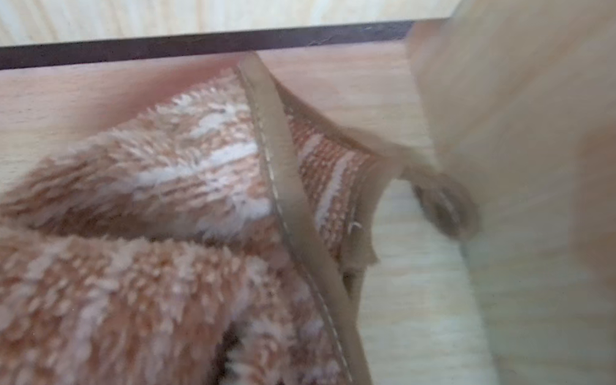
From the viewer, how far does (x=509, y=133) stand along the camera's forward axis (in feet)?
0.382

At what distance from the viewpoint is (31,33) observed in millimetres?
108

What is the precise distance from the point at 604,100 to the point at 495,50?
3.4 cm

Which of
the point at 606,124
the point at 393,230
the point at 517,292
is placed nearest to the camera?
the point at 606,124

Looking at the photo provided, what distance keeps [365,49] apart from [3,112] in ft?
0.444

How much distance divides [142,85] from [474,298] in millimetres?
131

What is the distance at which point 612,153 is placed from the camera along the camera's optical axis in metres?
0.091

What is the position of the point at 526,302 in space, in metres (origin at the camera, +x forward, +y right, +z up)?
(0.120, 0.056, -0.026)

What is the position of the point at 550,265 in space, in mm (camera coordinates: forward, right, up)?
(110, 57, -16)

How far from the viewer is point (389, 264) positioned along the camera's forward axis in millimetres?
141

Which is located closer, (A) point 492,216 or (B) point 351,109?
(A) point 492,216

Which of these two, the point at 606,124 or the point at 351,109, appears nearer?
the point at 606,124

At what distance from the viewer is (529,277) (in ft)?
0.386

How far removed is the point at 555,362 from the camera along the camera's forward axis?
114 millimetres

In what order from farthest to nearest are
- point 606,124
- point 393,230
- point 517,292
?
point 393,230 > point 517,292 > point 606,124

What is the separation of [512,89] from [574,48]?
0.020 metres

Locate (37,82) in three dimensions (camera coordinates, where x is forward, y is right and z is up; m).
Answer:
(0.135, -0.099, 0.037)

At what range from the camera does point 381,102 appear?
156mm

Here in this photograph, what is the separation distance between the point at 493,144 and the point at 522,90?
1.7 cm

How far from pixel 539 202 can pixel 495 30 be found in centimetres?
4.3

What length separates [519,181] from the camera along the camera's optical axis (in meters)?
0.116

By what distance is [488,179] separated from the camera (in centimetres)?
12.7
